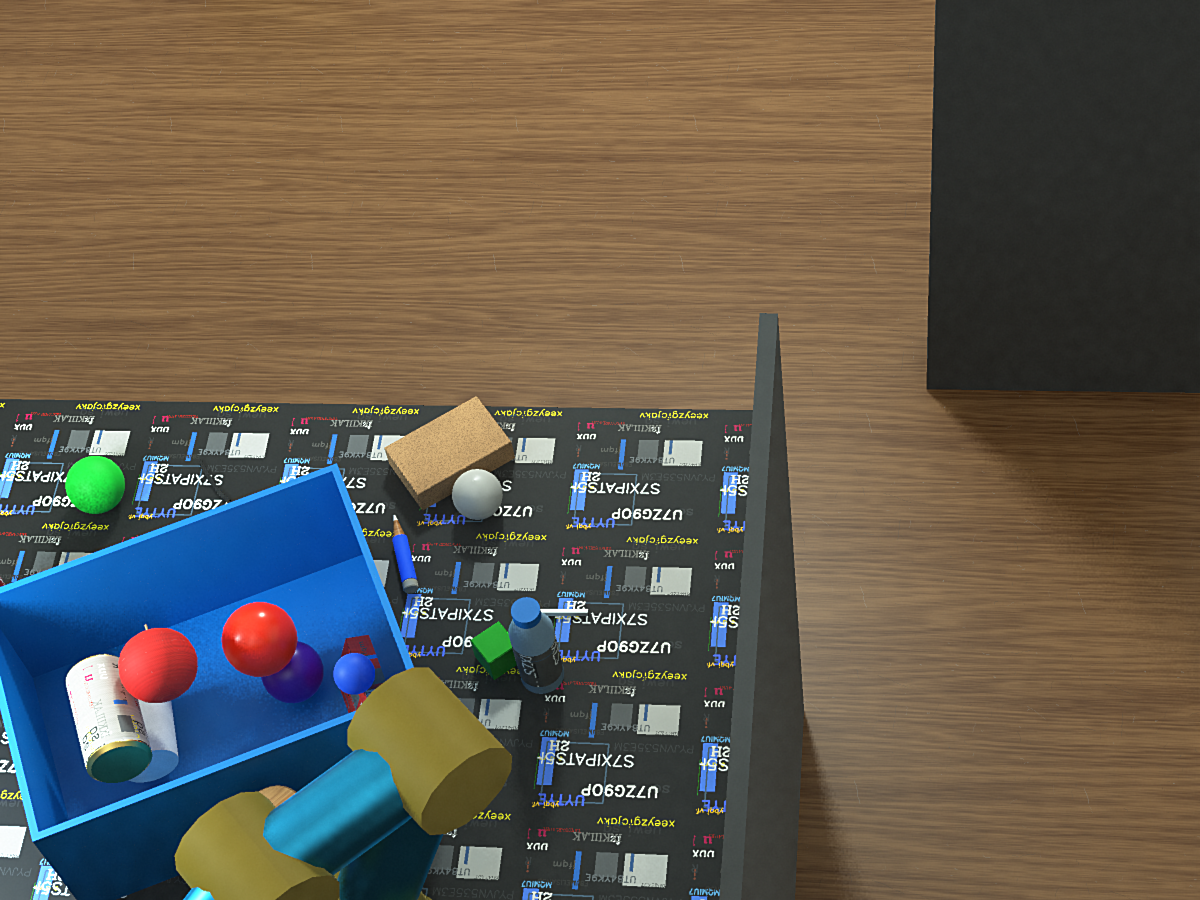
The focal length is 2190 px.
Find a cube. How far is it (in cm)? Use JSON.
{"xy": [494, 650], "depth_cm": 233.1}
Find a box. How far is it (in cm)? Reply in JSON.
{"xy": [448, 451], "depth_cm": 249.0}
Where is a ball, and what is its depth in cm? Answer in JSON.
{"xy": [354, 673], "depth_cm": 224.2}
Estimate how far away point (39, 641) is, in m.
2.368
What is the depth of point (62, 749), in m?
2.359
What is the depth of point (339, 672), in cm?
224.7
